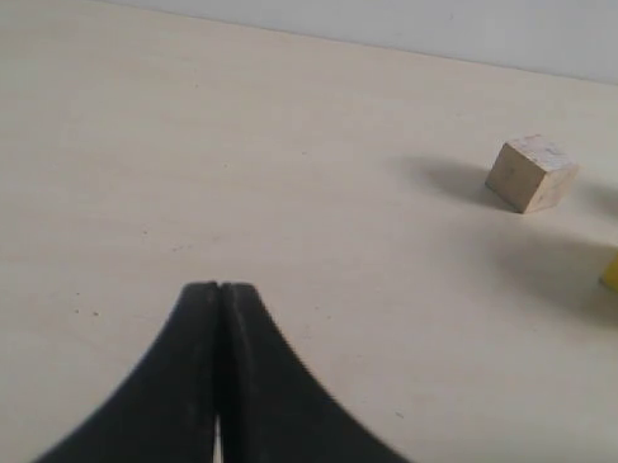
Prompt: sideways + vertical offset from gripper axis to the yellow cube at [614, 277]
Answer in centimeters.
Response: 25.0 centimeters right / 13.7 centimeters down

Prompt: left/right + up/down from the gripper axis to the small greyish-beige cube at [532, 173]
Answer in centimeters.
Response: 22.2 centimeters right / 9.2 centimeters down

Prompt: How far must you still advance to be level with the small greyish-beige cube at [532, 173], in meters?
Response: 0.317 meters

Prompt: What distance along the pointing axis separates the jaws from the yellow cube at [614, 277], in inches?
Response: 9.8 inches

